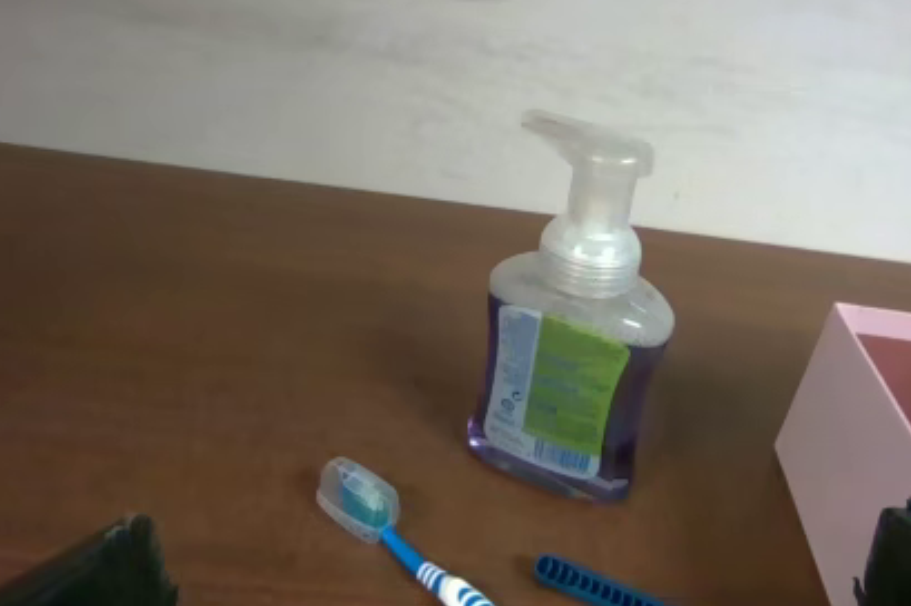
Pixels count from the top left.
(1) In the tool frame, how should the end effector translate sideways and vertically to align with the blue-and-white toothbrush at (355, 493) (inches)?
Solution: 2.8 left, then 5.3 down
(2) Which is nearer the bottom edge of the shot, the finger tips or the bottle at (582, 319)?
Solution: The finger tips.
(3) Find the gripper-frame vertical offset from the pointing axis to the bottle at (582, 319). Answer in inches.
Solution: 2.5 down
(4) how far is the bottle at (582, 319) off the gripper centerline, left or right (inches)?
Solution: 0.9 right
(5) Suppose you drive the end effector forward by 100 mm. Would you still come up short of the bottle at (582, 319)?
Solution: Yes.
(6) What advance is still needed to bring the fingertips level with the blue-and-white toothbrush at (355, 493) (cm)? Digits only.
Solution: 16.3
